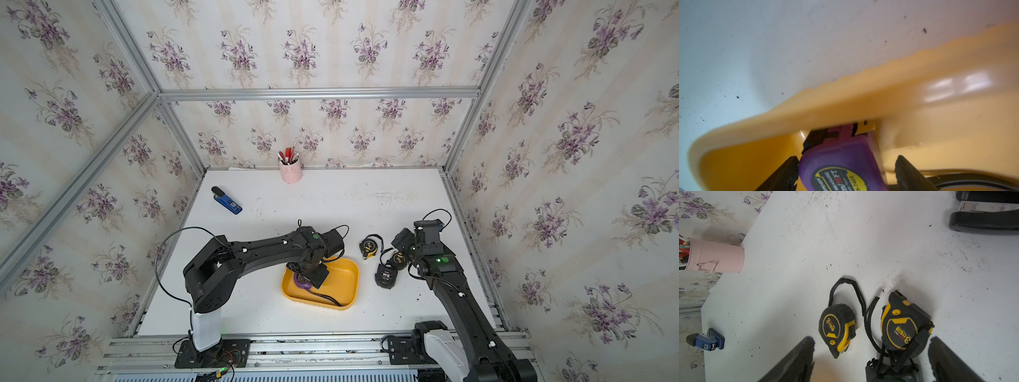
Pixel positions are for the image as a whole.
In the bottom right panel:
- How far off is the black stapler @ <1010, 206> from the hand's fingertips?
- 19 centimetres.
